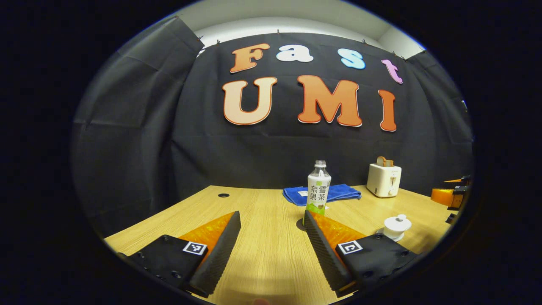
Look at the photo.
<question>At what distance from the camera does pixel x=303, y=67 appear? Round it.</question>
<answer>Approximately 0.64 meters.</answer>
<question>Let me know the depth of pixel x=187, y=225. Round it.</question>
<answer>Approximately 0.31 meters.</answer>
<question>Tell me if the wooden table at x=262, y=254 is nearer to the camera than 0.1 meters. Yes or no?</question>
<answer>No.</answer>
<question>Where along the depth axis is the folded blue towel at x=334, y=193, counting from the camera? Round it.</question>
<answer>Approximately 0.58 meters.</answer>
